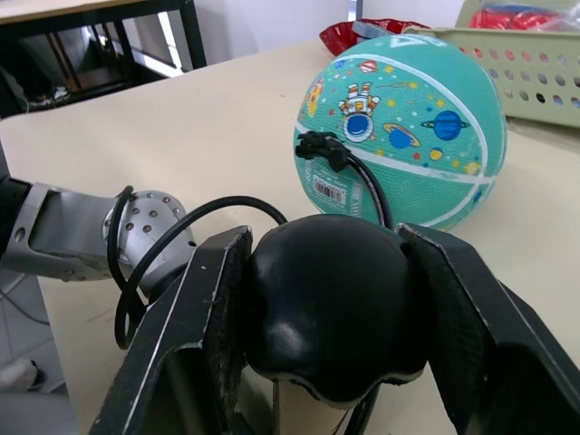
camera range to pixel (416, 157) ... 21.5 centimeters
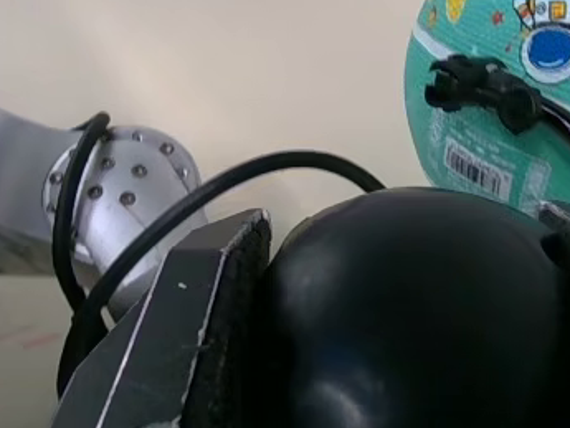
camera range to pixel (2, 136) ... 24.8 centimeters
